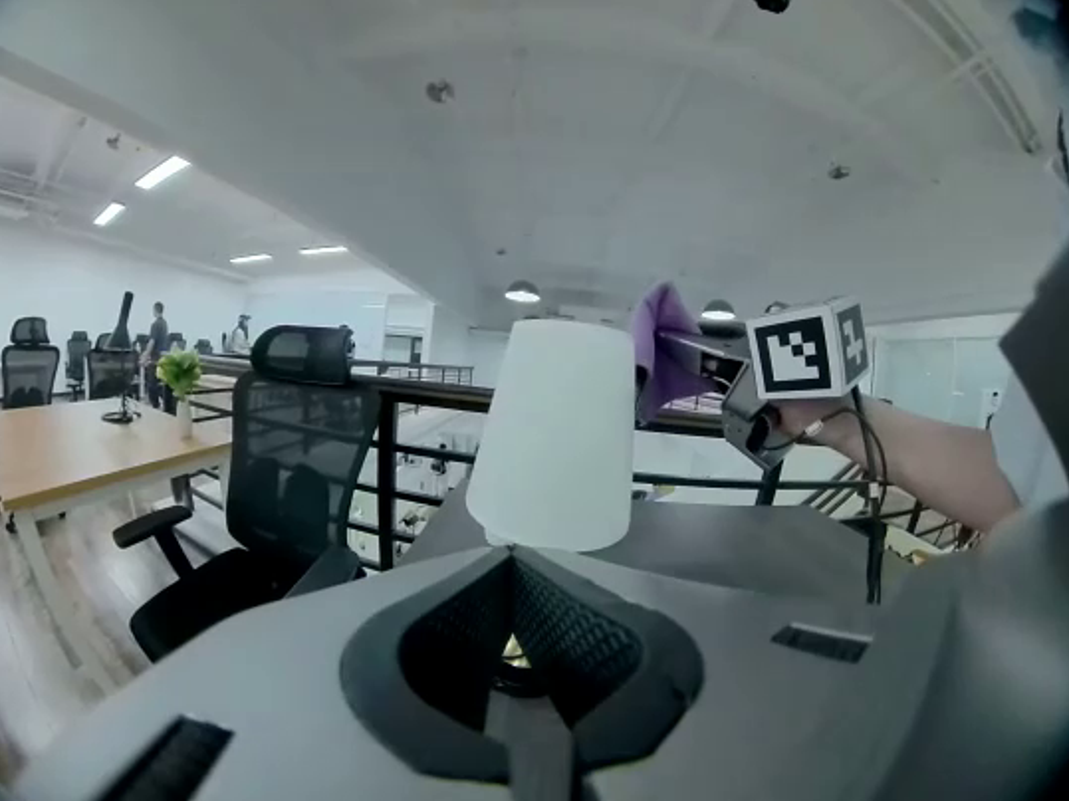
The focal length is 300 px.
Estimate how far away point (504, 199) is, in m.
3.515
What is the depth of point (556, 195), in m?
3.344
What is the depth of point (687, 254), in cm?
413.9
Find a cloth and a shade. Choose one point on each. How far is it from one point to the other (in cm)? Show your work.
Cloth: at (667, 310), depth ≈ 30.3 cm
Shade: at (554, 433), depth ≈ 21.9 cm
Gap across the image ≈ 18.6 cm
Depth gap = 30.3 - 21.9 = 8.4 cm
Total distance = sqrt(gap across the image^2 + depth gap^2) = sqrt(18.6^2 + 8.4^2) = 20.4 cm
